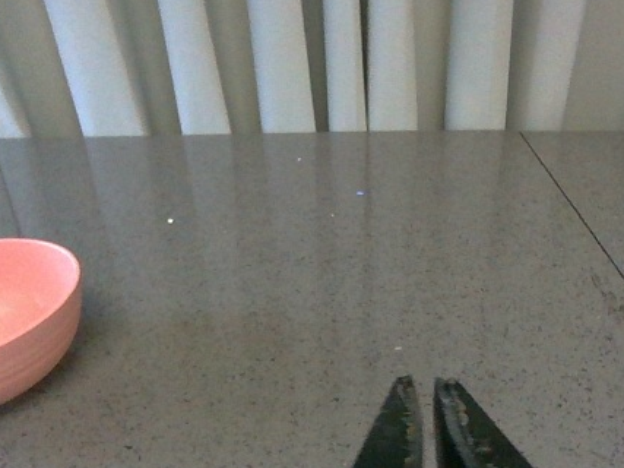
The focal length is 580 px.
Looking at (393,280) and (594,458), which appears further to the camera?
(393,280)

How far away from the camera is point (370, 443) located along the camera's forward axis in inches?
3.08

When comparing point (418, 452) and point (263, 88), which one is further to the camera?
point (263, 88)

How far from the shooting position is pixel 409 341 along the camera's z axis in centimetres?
35.7

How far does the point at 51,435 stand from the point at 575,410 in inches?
10.89

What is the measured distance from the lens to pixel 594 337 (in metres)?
0.350

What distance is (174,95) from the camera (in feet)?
2.450

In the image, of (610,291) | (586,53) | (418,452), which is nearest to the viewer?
(418,452)

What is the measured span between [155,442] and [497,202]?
36.8 centimetres

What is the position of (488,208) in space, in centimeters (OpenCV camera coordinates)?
(16.1, -2.3, 51.9)

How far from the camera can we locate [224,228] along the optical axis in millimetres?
510

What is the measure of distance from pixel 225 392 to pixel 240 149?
397 mm

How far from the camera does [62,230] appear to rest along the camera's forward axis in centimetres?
52.5

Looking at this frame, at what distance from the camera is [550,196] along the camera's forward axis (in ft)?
1.755

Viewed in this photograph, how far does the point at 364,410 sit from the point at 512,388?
0.277 feet

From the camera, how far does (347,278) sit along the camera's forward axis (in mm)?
428

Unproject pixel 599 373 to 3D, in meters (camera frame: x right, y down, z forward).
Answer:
(0.166, 0.081, 0.321)

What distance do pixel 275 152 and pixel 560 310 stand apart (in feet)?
1.254

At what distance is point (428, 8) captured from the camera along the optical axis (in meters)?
0.669

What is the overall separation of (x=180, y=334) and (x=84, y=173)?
327 mm

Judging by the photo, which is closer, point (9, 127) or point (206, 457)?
point (206, 457)

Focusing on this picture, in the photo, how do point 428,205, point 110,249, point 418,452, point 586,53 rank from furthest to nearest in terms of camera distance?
point 586,53
point 428,205
point 110,249
point 418,452

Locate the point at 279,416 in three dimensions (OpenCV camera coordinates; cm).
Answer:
(-1.7, 9.7, 30.9)
